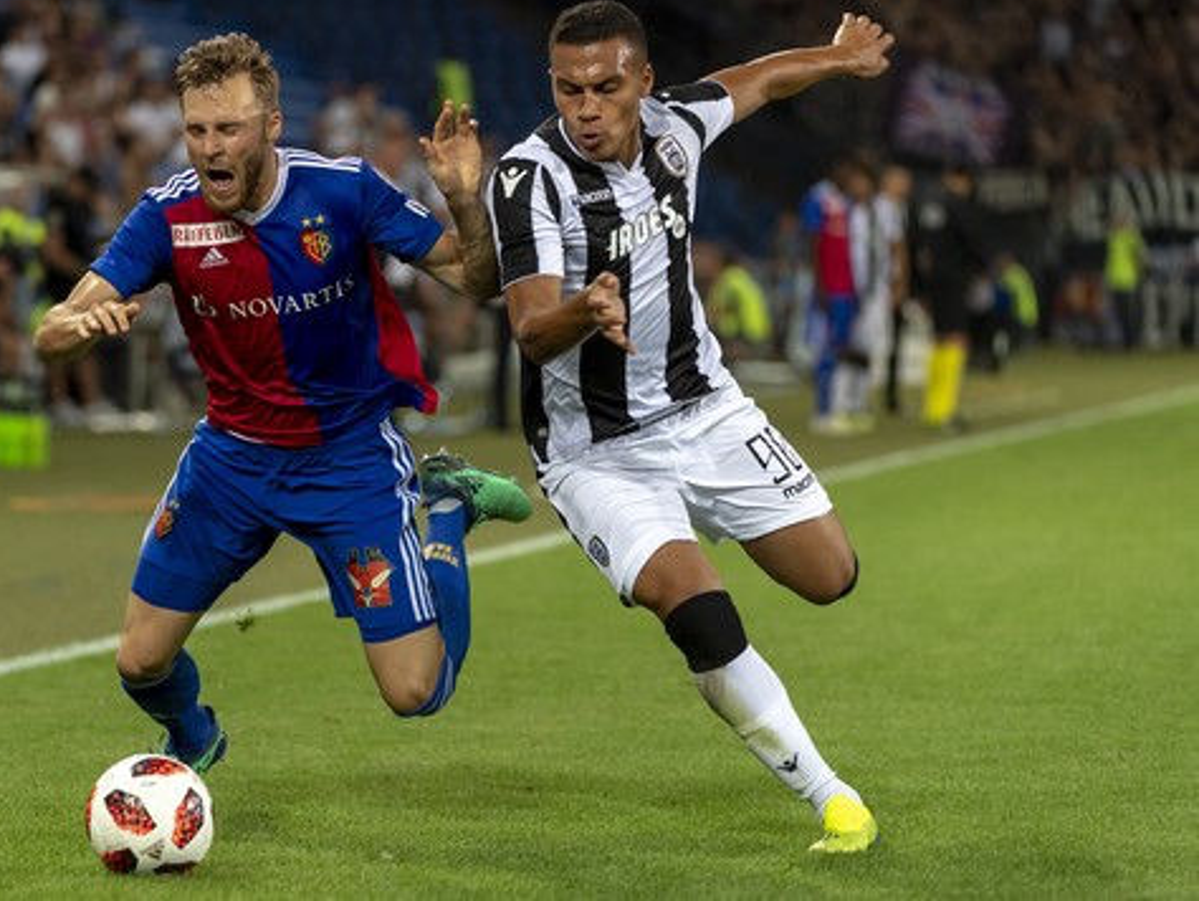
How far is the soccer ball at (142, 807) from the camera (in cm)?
706.6
